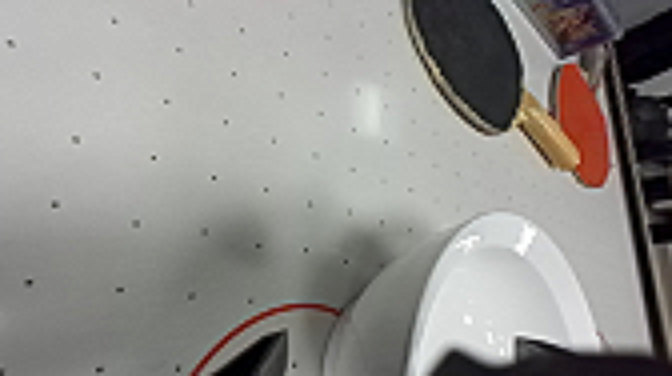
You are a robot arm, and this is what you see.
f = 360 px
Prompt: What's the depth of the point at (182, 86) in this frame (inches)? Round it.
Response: The camera is 7 in from the point at (182, 86).

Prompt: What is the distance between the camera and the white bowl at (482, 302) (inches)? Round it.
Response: Estimated at 8 in.

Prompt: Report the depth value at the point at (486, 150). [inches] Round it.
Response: Its depth is about 13 in.

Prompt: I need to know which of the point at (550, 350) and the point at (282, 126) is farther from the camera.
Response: Probably the point at (282, 126).

